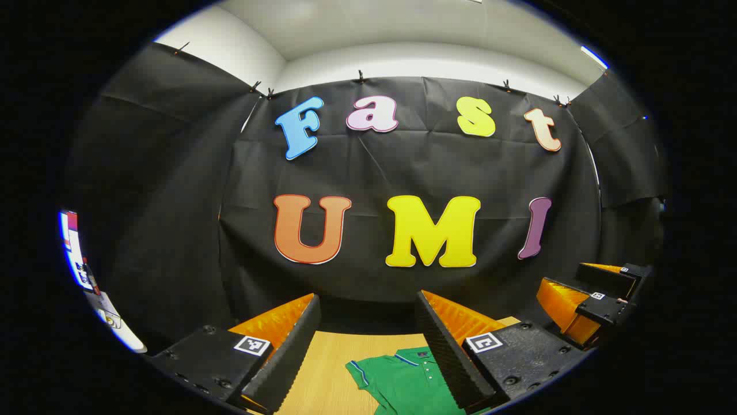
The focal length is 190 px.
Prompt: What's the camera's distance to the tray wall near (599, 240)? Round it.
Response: not in the image

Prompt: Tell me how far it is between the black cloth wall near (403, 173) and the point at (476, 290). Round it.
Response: about 57cm

